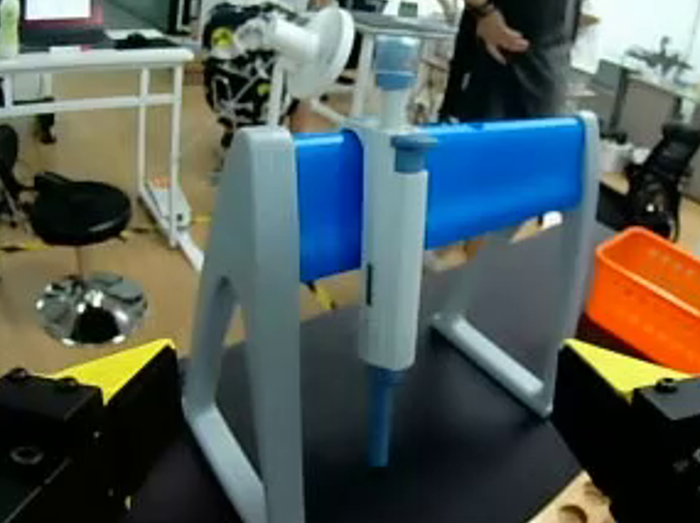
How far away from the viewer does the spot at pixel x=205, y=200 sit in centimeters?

approximately 233.2 cm

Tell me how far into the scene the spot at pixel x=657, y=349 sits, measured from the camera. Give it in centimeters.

approximately 54.2 cm

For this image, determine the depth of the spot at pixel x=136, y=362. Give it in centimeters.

approximately 9.5 cm

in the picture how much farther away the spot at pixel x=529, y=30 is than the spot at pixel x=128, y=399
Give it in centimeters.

approximately 103.1 cm

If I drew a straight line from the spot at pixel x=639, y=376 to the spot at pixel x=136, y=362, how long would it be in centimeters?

approximately 9.3 cm

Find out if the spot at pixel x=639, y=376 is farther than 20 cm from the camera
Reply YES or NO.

NO

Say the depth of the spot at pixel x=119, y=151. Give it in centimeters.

approximately 262.8 cm

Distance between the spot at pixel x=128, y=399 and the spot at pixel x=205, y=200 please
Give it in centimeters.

approximately 234.9 cm

